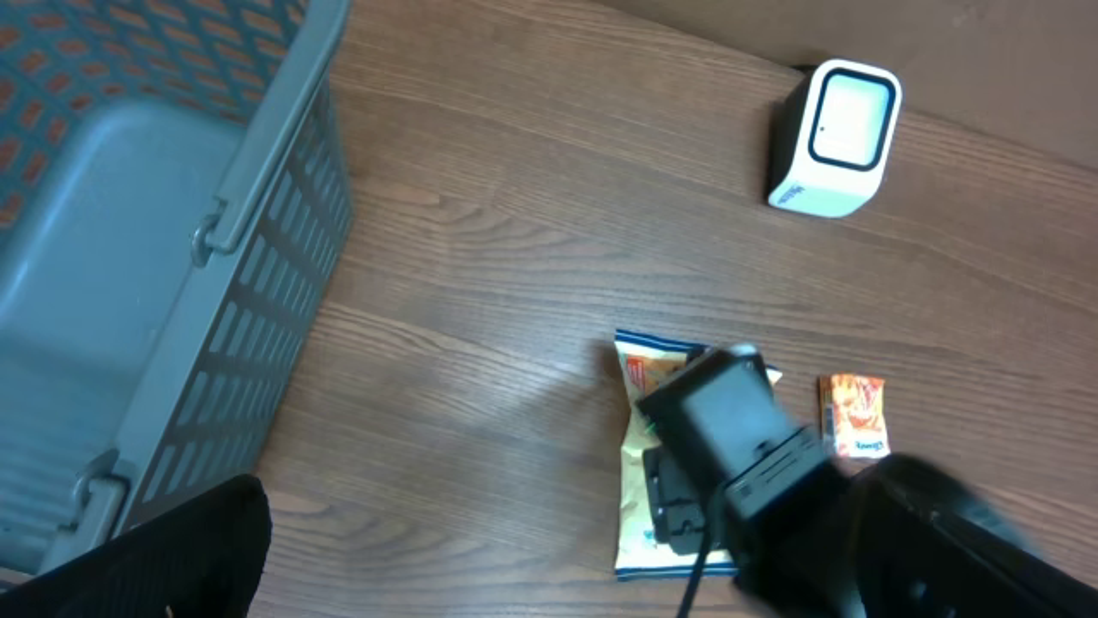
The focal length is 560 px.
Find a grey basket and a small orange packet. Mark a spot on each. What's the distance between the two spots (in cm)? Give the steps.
Grey basket: at (177, 191), depth ≈ 47.3 cm
Small orange packet: at (851, 393), depth ≈ 51.1 cm
Difference in the image plane ≈ 62.3 cm
Depth difference = 51.1 - 47.3 = 3.8 cm
Straight-line distance = √(difference in the image plane² + depth difference²) = √(62.3² + 3.8²) = 62.4 cm
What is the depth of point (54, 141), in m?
0.44
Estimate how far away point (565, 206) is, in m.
0.54
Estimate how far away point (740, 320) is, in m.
0.54
